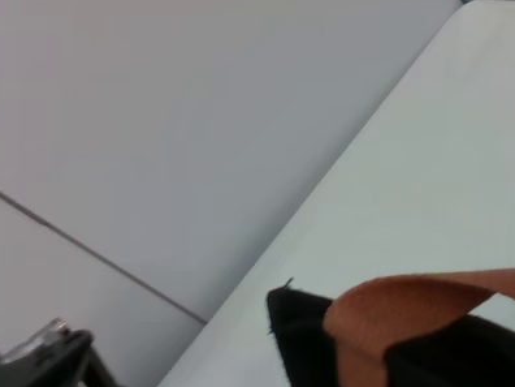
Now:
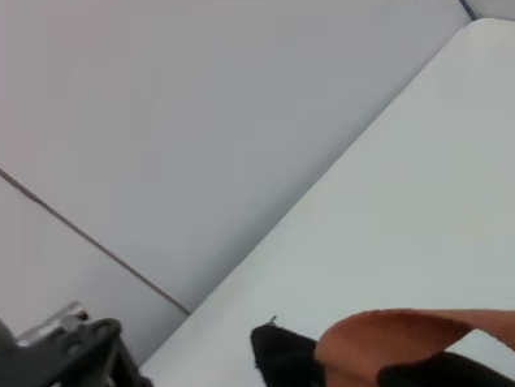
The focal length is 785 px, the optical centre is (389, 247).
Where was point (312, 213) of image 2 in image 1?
[317, 212]
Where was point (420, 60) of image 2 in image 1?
[415, 49]
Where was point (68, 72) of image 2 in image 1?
[61, 92]
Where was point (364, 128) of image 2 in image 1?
[364, 123]
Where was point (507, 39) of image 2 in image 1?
[499, 19]
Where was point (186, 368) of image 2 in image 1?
[203, 377]
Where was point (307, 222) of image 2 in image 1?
[313, 221]
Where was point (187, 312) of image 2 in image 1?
[204, 321]
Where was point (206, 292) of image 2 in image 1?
[220, 300]
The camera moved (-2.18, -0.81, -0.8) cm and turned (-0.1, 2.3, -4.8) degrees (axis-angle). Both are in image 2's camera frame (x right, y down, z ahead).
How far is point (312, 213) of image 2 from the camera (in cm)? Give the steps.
Match in image 1: (317, 212)
Lens distortion: small
Corrected for the turn = (317, 212) rotated by (0.1, -2.3, 4.8) degrees = (288, 203)
Shift in x = 288 - 312 = -24 px
Pixels from centre = 288 - 389 = -101 px
Depth = (focal length × move right - pixels from centre × move ahead) / shift = (785 × (-2.18) - (-101) × (-0.8)) / (-24) = (-1711.3 - 80.8) / (-24) = -1792.1 / (-24) = 74.7 cm
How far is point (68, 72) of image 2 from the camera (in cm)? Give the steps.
Match in image 1: (61, 92)
Lens distortion: small
Corrected for the turn = (61, 92) rotated by (0.1, -2.3, 4.8) degrees = (38, 59)
Shift in x = 38 - 68 = -30 px
Pixels from centre = 38 - 389 = -351 px
Depth = (focal length × move right - pixels from centre × move ahead) / shift = (785 × (-2.18) - (-351) × (-0.8)) / (-30) = (-1711.3 - 280.8) / (-30) = -1992.1 / (-30) = 66.4 cm
